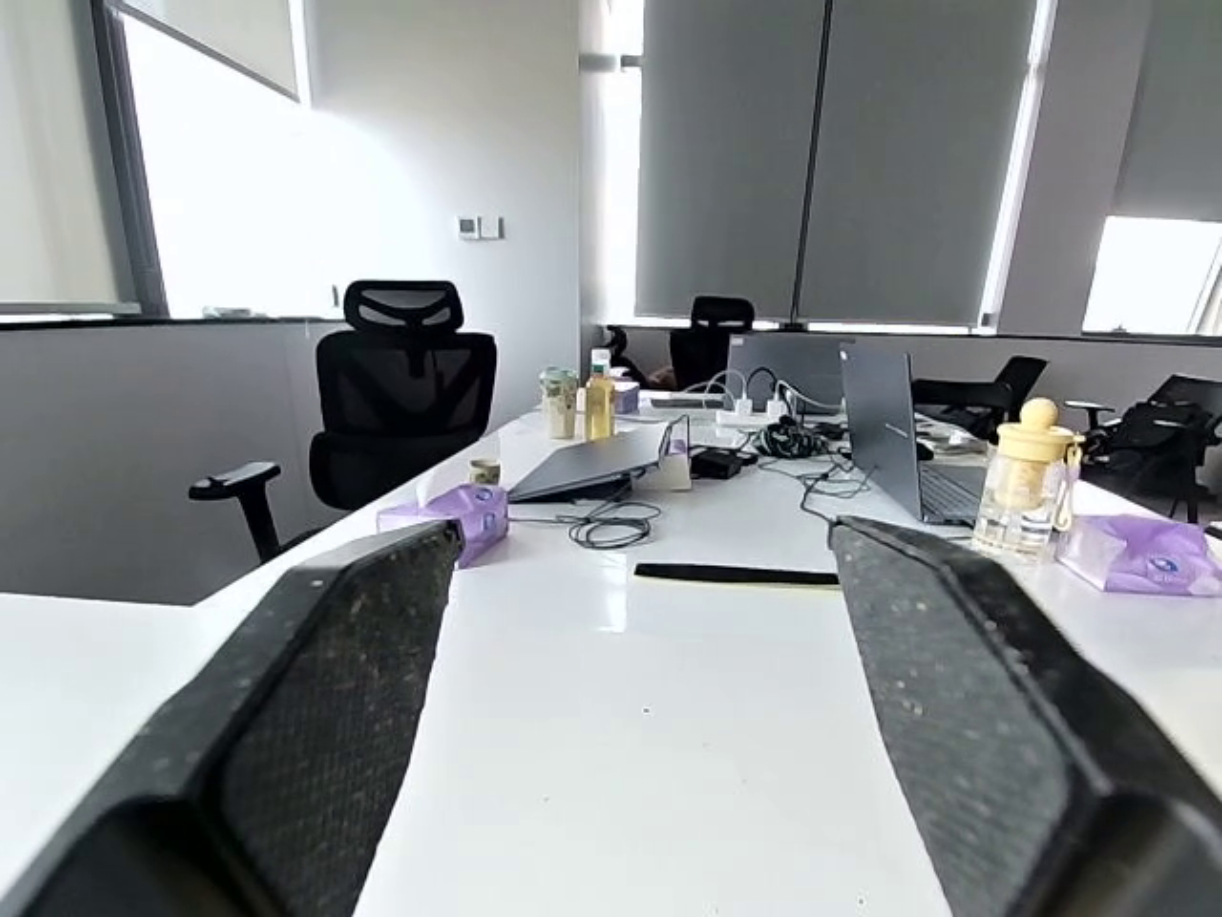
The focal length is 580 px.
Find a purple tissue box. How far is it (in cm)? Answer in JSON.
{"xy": [1117, 553], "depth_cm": 59.6}
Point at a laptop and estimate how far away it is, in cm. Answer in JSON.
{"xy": [867, 402], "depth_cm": 92.6}
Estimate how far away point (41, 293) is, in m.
1.290
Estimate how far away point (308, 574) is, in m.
0.070
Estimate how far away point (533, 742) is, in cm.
37.0
